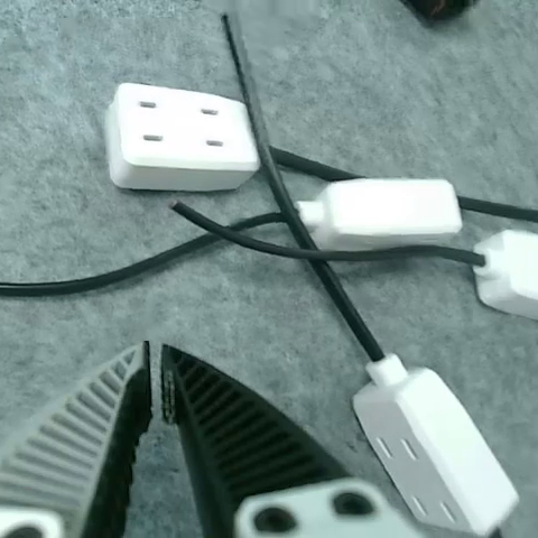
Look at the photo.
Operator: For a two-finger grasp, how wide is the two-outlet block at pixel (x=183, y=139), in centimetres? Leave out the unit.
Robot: 3.2
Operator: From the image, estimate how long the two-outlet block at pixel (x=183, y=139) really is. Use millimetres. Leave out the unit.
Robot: 50
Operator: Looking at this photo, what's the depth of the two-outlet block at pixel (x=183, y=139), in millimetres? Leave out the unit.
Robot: 160
